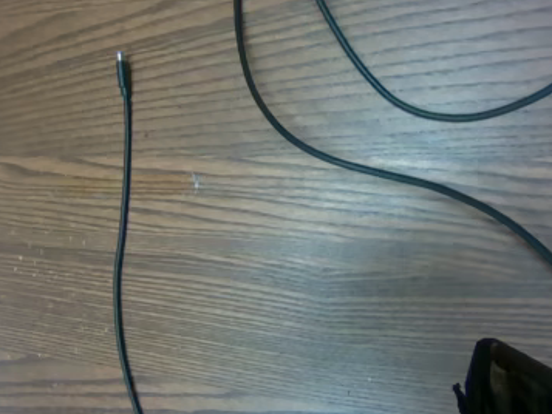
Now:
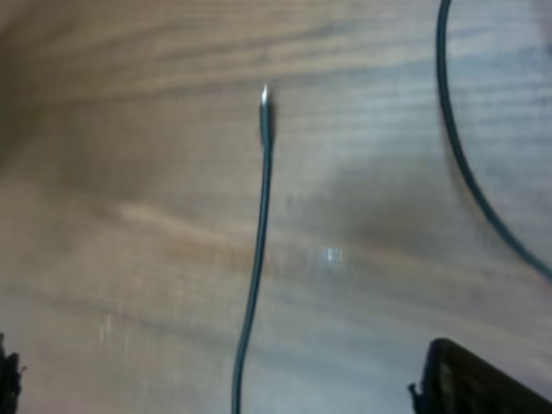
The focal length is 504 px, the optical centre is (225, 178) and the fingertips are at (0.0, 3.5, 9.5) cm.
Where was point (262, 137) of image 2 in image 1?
[121, 87]
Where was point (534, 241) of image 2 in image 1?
[313, 137]
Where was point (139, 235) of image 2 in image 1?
[40, 179]
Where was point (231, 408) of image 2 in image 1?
[114, 310]
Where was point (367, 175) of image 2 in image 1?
[197, 106]
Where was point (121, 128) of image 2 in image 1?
[24, 95]
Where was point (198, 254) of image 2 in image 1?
[85, 186]
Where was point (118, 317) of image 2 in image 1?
[27, 248]
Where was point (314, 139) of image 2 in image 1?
[160, 85]
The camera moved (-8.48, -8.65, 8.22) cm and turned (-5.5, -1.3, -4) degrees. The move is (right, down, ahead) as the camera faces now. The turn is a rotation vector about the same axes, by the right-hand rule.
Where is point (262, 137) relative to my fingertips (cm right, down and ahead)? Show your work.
Same point in image 1: (121, 87)
Lens distortion: small
Without the rotation = (121, 87) rotated by (5.5, 1.3, 4) degrees = (139, 30)
Parallax in x = 139 − 262 = -123 px
Pixels from centre = 139 − 225 = -86 px
Depth = (focal length × move right − pixels from centre × move ahead) / parallax = (504 × (-8.48) − (-86) × 8.22) / (-123) = (-4273.92 − (-706.92)) / (-123) = -3567 / (-123) = 29.0 cm
Right of the camera = (x − centre x) × depth / focal length = (262 − 225) × 29.0 / 504 = 2.1 cm
Down from the camera = (y − centre y) × depth / focal length = (137 − 178) × 29.0 / 504 = -2.4 cm
Offset = (right, down, depth) − fingertips = (2.1, -2.4, 29.0) − (0.0, 3.5, 9.5) = (2.1, -5.9, 19.5) cm
Between the fingers? no
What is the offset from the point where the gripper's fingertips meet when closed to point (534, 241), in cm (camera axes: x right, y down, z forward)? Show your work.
Same point in image 1: (313, 137)
Lens distortion: small
Without the rotation = (313, 137) rotated by (5.5, 1.3, 4) degrees = (330, 94)
Parallax in x = 330 − 534 = -204 px
Pixels from centre = 330 − 225 = 105 px
Depth = (focal length × move right − pixels from centre × move ahead) / parallax = (504 × (-8.48) − 105 × 8.22) / (-204) = (-4273.92 − 863.1) / (-204) = -5137.02 / (-204) = 25.2 cm
Right of the camera = (x − centre x) × depth / focal length = (534 − 225) × 25.2 / 504 = 15.5 cm
Down from the camera = (y − centre y) × depth / focal length = (241 − 178) × 25.2 / 504 = 3.1 cm
Offset = (right, down, depth) − fingertips = (15.5, 3.1, 25.2) − (0.0, 3.5, 9.5) = (15.5, -0.4, 15.7) cm
Between the fingers? no
